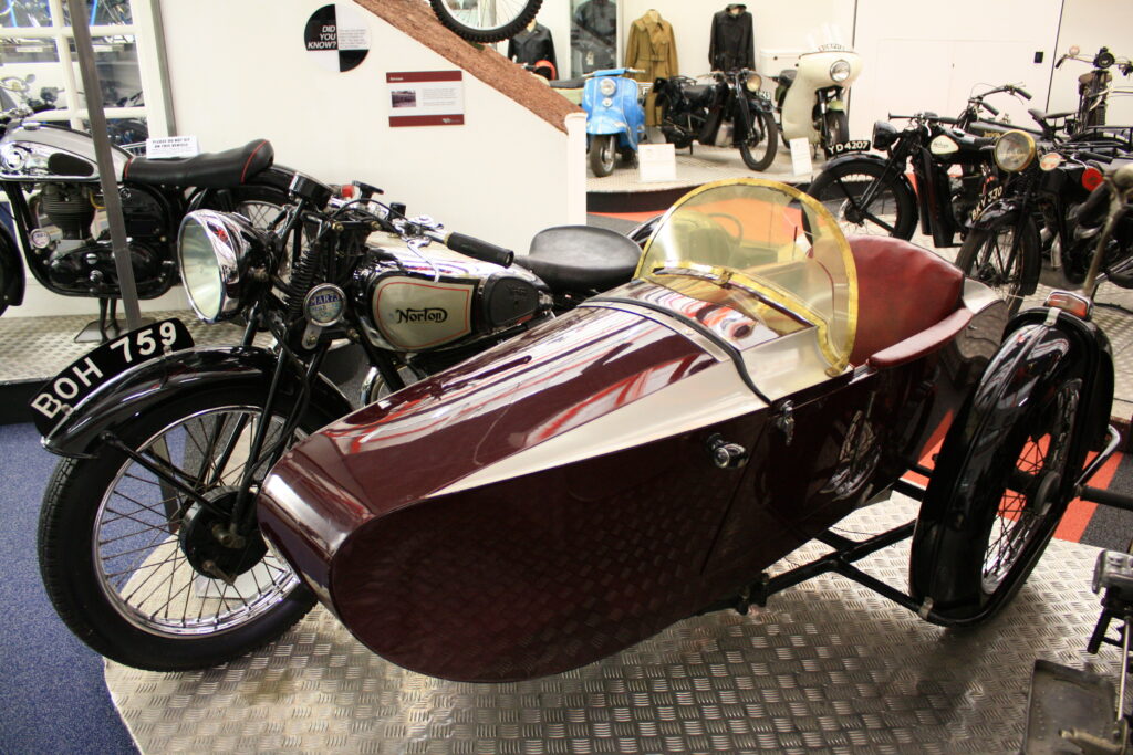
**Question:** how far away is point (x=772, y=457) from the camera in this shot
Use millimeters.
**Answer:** 2074 millimeters.

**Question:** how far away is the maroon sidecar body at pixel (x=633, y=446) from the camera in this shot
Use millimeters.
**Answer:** 1918 millimeters.

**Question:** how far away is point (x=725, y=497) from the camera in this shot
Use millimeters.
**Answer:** 2057 millimeters.

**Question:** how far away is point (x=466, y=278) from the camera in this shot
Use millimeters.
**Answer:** 2605 millimeters.

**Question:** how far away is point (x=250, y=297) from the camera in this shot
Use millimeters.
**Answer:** 2401 millimeters.

